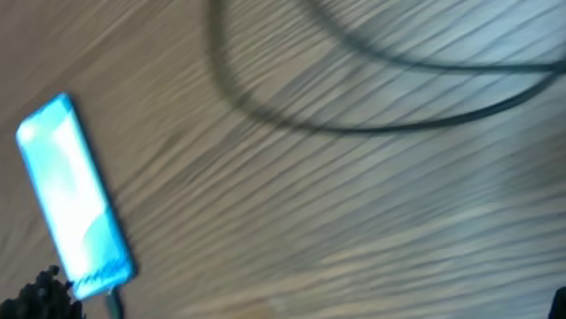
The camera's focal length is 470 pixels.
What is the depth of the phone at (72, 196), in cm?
38.5
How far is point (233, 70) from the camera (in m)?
0.316
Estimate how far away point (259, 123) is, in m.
0.310
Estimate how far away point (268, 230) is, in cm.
31.5
